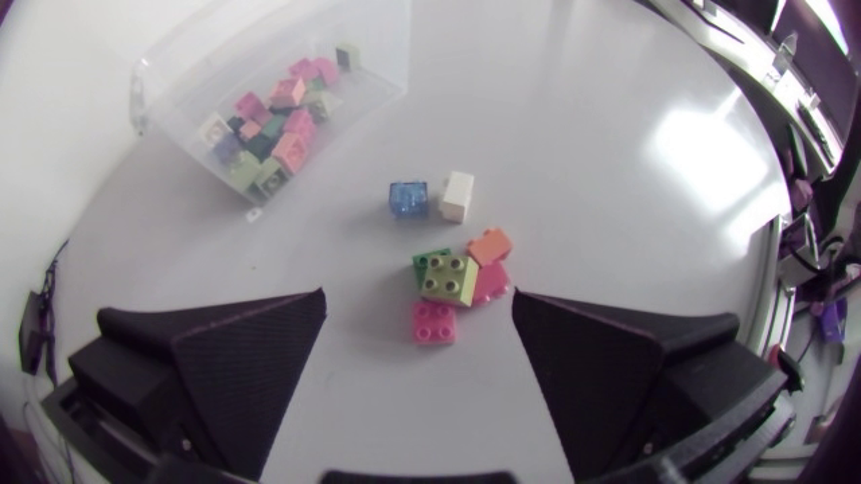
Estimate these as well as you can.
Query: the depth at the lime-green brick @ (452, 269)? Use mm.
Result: 204 millimeters.
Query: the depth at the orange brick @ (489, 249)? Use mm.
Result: 227 millimeters.
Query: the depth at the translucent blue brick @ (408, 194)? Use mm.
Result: 256 millimeters.
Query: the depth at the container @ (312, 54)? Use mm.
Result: 213 millimeters.
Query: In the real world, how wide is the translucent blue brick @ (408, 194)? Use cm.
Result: 3.2 centimeters.
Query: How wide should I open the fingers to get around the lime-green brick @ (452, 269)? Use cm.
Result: 3.6 centimeters.
